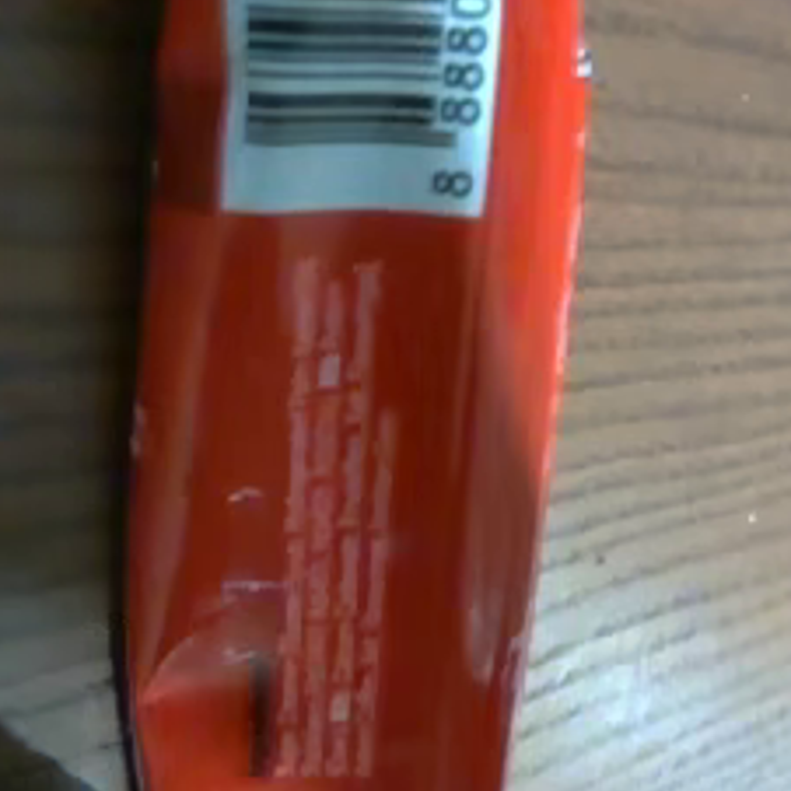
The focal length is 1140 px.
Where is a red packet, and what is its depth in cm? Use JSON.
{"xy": [372, 78], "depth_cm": 6.6}
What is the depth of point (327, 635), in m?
0.075
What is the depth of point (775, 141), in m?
0.118
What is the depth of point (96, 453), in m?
0.078
